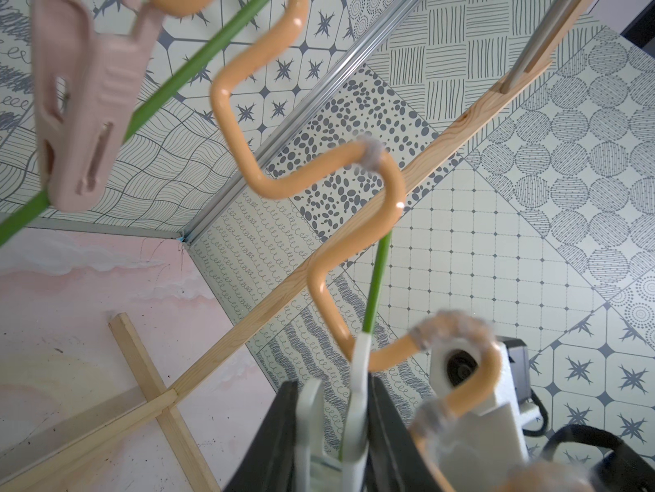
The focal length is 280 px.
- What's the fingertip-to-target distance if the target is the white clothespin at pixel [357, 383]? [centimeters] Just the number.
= 1.6
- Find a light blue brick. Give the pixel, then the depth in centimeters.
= not in view
